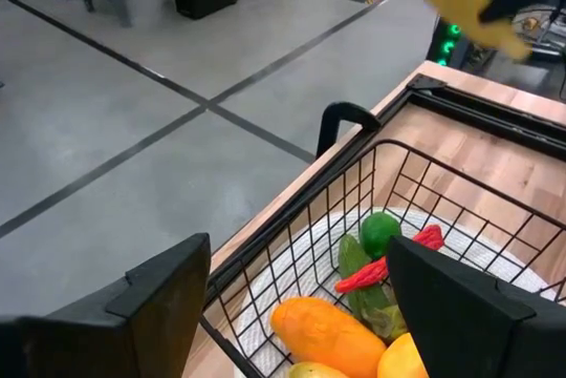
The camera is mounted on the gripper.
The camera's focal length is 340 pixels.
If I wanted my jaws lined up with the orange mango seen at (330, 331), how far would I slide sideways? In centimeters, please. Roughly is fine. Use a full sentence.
The TCP must translate sideways to align with the orange mango seen at (330, 331), by 4 cm to the right.
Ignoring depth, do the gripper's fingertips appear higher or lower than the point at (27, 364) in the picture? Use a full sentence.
The gripper's fingertips are higher in the picture.
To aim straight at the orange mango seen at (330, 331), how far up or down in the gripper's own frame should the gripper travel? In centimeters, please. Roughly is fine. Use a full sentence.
From the hand camera's perspective, the orange mango seen at (330, 331) is offset from the gripper centerline by 16 cm down.
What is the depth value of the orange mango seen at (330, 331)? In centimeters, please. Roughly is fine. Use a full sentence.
In this image, the depth of the orange mango seen at (330, 331) is roughly 30 cm.
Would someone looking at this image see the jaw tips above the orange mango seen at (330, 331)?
Yes.
